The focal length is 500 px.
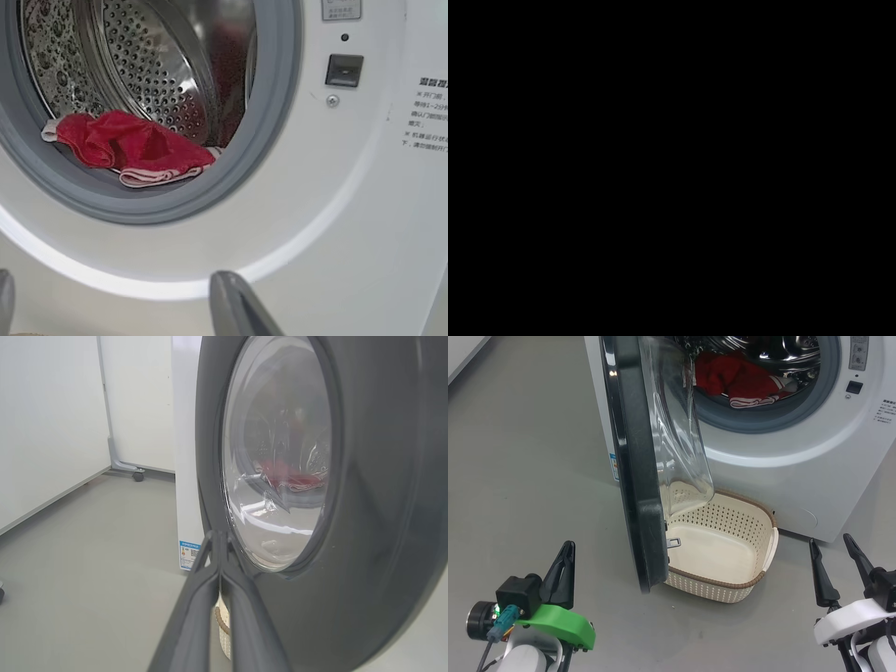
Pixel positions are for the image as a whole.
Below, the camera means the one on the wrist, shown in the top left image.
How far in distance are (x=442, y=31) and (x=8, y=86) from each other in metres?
0.39

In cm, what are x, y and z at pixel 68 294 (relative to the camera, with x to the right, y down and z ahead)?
(-16.9, 13.5, 53.1)

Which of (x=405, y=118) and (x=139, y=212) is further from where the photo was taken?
(x=139, y=212)

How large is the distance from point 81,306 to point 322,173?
0.943ft

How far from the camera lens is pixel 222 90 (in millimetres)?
801

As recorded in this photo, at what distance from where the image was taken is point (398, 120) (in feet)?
1.24

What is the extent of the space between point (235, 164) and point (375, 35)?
128mm

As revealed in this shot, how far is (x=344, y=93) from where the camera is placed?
1.311 ft

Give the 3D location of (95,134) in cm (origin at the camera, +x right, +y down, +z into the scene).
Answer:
(-14.6, -4.3, 58.1)

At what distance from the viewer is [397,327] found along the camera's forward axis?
0.43 m

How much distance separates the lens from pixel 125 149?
0.61 m

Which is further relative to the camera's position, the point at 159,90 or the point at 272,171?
the point at 159,90

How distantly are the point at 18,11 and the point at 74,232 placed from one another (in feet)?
0.78

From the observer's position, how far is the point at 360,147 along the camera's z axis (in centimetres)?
40.6

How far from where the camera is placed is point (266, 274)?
44.6cm

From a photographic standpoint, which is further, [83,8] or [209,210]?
[83,8]

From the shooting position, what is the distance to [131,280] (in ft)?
1.68

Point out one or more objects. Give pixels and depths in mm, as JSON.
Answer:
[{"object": "steel drum", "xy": [144, 25], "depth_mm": 834}]
